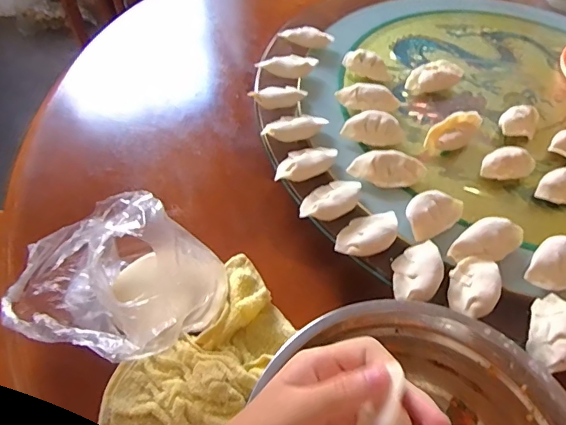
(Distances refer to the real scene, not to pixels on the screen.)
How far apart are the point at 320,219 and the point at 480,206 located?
179mm

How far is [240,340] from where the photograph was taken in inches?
15.64

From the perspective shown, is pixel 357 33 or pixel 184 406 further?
pixel 357 33

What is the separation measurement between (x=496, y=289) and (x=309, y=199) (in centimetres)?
18.5

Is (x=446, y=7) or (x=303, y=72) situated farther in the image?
(x=446, y=7)

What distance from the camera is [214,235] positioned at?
18.38 inches

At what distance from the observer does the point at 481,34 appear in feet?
2.191

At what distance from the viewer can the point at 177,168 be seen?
52.7cm

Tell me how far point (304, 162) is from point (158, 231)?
178 mm

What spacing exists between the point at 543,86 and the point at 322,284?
0.424m

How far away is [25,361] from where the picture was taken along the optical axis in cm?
39.5

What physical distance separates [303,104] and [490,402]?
0.370m

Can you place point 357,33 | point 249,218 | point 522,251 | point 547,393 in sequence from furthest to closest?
1. point 357,33
2. point 249,218
3. point 522,251
4. point 547,393

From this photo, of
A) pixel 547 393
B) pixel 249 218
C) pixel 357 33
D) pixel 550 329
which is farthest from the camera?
pixel 357 33

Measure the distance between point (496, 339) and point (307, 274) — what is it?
18.2 centimetres

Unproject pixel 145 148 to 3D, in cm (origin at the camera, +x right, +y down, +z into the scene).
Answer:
(-16.6, -7.8, 54.0)

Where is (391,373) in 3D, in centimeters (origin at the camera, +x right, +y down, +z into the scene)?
(5.7, 8.4, 23.2)

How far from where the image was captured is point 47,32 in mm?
1898

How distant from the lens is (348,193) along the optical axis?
1.412 ft

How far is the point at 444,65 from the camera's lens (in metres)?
0.569

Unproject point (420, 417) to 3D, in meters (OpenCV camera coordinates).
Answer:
(0.071, 0.106, 0.230)

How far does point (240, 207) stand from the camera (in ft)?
1.623
